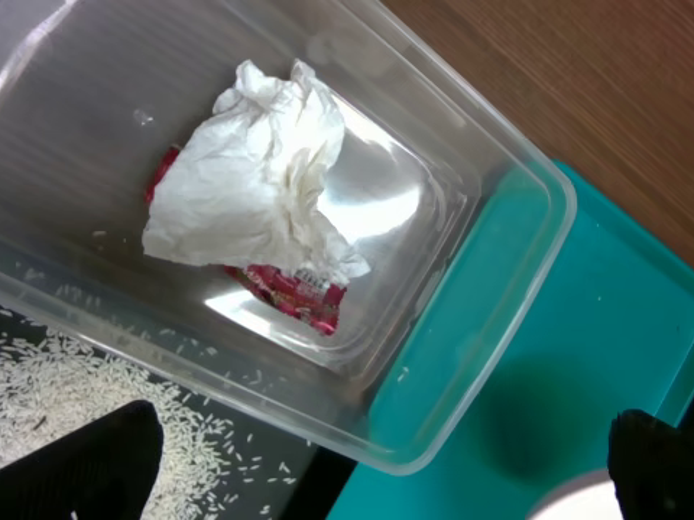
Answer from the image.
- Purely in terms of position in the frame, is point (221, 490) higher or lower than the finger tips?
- Point (221, 490) is lower in the frame.
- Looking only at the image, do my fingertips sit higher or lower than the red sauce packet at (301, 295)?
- In the image, the fingertips appear lower than the red sauce packet at (301, 295).
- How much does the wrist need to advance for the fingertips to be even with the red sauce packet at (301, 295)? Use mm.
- Around 167 millimeters forward.
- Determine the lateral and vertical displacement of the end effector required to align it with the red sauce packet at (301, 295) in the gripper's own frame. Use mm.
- The gripper should go 51 millimeters left and 67 millimeters down.
